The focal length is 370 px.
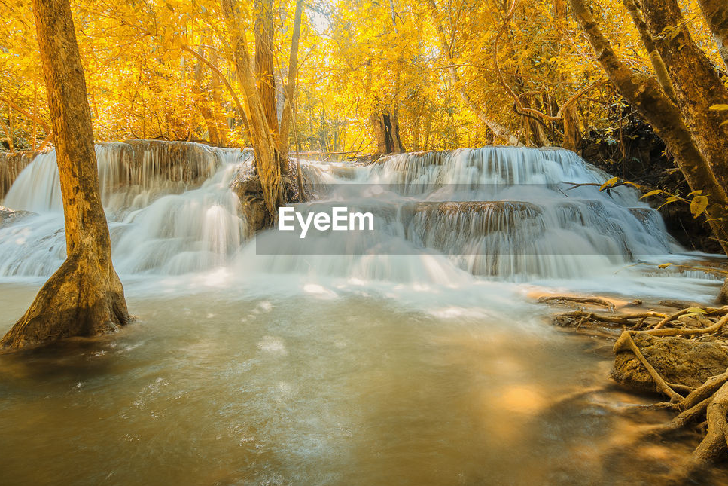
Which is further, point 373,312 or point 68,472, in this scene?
point 373,312

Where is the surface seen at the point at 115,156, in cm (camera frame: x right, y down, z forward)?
(-725, -263, 1166)

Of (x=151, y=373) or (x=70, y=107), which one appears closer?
(x=151, y=373)

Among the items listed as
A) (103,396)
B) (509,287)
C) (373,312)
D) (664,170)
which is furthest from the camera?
(664,170)

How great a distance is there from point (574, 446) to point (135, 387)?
3.12 m

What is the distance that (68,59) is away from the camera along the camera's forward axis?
3.97 m

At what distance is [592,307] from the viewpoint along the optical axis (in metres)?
4.59

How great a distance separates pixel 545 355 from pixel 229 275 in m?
6.28

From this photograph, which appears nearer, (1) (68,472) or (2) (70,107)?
(1) (68,472)

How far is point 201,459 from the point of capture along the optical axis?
7.37ft

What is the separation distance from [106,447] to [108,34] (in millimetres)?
7158

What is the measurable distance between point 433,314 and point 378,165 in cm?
959

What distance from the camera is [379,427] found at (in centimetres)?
247

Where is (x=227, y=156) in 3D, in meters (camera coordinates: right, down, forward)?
(-4.49, -2.98, 12.88)

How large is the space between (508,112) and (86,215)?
13517mm

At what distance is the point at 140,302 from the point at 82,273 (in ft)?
5.97

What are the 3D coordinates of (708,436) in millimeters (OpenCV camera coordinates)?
(1838, 1024, 1860)

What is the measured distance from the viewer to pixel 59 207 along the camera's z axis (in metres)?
11.5

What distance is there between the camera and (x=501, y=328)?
4230mm

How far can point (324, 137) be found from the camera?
122 feet

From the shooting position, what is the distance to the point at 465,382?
117 inches

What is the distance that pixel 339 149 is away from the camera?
3279 centimetres

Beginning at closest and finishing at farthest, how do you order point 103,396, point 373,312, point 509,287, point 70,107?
1. point 103,396
2. point 70,107
3. point 373,312
4. point 509,287
